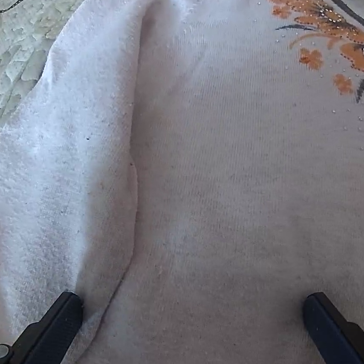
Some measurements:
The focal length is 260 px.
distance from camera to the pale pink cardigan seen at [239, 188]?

Close to 4.7 in.

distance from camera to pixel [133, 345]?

Close to 3.8 in.

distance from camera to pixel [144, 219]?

Close to 4.6 in.

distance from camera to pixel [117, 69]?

Close to 5.0 in.

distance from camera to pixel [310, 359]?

Close to 3.3 in.

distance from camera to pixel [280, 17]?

Close to 6.2 in.

